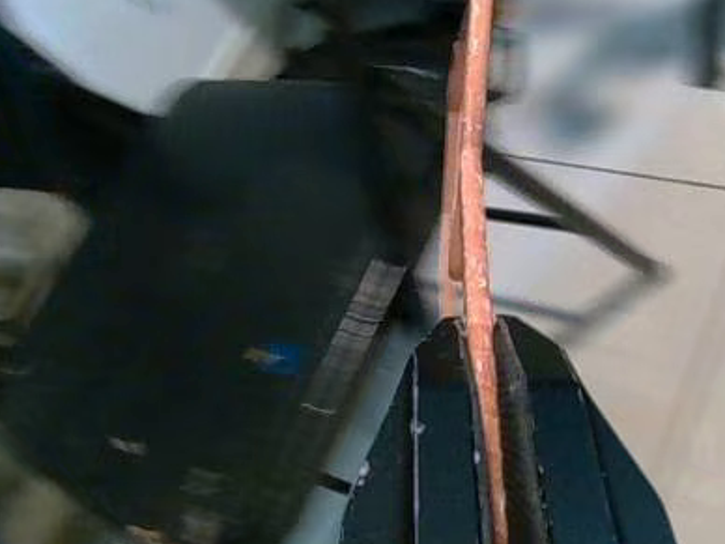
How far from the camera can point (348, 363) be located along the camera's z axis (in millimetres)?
517

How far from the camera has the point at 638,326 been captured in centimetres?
85.5

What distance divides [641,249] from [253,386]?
1.880ft

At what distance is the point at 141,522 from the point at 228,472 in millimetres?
74

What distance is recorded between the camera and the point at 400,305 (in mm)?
535

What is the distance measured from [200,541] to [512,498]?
449mm

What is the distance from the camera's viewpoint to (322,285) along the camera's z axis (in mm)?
529

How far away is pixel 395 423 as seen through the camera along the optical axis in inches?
3.30

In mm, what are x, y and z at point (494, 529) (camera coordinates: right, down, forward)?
(13, 25, 71)

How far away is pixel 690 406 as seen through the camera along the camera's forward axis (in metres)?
0.785

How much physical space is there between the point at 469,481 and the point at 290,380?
442 mm

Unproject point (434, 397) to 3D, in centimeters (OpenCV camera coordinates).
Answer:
(0.8, 1.4, 8.5)

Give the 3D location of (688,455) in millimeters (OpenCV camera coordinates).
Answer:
(342, 192, 765)

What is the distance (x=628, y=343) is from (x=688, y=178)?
232 mm

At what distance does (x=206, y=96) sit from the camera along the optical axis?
82.4 centimetres

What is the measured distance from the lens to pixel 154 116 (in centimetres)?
83.5

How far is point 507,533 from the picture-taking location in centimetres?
7.5

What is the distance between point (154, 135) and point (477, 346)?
78.3 centimetres
